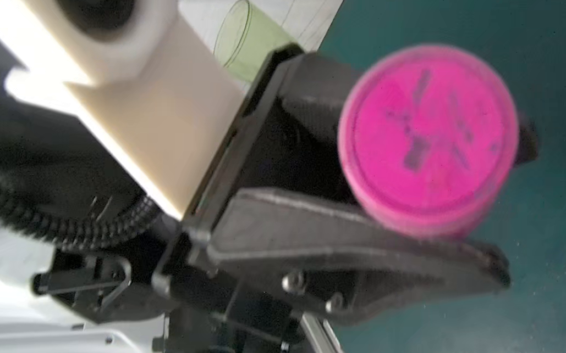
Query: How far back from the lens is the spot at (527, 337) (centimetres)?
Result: 23.0 centimetres
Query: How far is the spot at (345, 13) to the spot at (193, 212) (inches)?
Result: 20.4 inches
